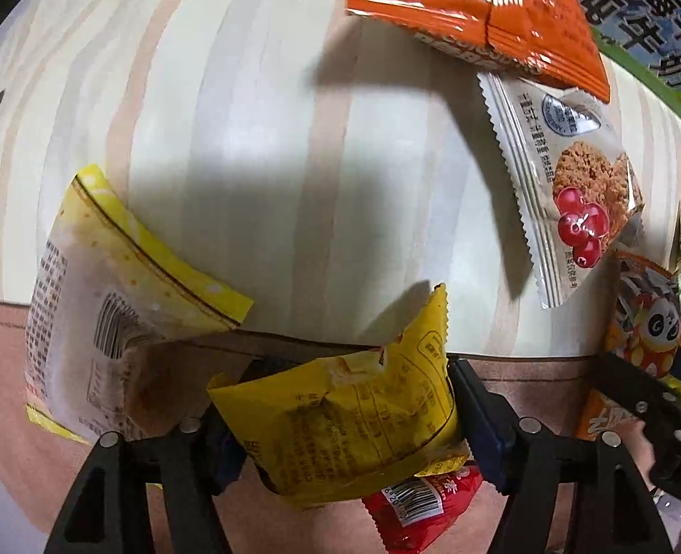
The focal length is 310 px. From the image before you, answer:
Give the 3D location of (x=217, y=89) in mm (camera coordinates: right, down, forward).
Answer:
(-47, -71, 93)

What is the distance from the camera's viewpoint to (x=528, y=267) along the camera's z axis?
10.9 centimetres

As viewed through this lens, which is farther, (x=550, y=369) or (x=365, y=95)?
(x=550, y=369)

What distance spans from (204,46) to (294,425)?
14.0 cm

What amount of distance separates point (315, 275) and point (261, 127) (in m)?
0.06

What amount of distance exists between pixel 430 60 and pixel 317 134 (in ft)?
0.17

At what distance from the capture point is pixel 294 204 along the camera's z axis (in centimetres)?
10.4

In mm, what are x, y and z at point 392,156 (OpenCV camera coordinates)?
(18, -42, 100)

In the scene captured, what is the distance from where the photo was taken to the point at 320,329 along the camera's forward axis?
0.11m

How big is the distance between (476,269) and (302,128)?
0.08m

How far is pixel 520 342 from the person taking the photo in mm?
117

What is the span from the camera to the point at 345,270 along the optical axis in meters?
0.11

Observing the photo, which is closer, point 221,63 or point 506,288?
point 221,63

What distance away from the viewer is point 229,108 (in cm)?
9.5

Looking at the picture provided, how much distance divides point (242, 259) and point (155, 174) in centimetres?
5.2

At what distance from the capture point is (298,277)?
11.0 cm

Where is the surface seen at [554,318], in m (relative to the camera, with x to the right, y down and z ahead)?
(0.099, 0.019, 0.115)

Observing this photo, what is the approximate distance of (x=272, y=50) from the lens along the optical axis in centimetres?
8.9

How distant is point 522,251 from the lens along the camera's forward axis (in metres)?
0.11

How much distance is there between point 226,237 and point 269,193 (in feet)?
0.08
